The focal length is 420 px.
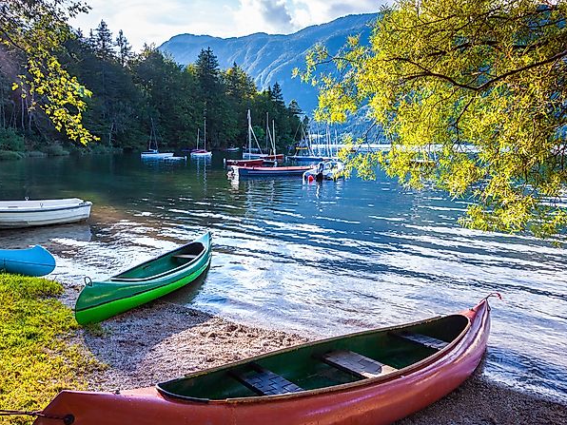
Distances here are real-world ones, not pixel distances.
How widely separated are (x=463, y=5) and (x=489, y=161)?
7.50ft

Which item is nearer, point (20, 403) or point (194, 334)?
point (20, 403)

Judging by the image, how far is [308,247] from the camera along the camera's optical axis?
16.5 m

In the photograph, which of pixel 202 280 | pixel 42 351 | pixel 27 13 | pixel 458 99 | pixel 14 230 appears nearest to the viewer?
pixel 42 351

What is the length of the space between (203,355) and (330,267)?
745 cm

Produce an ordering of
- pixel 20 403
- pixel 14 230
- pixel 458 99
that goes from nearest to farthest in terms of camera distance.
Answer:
1. pixel 20 403
2. pixel 458 99
3. pixel 14 230

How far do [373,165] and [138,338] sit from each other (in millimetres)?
5667

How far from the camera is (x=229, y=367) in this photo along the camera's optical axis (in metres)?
4.70

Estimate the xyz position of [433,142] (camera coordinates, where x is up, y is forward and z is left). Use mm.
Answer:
(1197, 7716, -2456)

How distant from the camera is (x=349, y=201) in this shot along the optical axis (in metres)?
30.6

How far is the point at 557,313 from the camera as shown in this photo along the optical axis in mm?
11010

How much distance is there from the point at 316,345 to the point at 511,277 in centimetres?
1015

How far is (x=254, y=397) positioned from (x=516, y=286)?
36.8 feet

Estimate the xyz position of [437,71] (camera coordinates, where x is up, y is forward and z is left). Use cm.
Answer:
(194, 624, -204)

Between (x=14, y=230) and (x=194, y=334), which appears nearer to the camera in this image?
(x=194, y=334)

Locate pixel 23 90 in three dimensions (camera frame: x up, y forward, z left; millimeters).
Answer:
(2660, 8350, 5670)

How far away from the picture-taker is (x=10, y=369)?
5.08 m

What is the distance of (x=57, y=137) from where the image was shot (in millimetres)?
64636

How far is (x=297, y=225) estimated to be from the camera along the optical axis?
21.2 m

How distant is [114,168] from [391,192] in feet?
97.9

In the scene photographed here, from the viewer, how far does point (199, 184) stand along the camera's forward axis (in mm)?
36807

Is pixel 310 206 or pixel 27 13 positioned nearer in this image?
pixel 27 13

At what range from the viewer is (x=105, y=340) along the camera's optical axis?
22.4ft
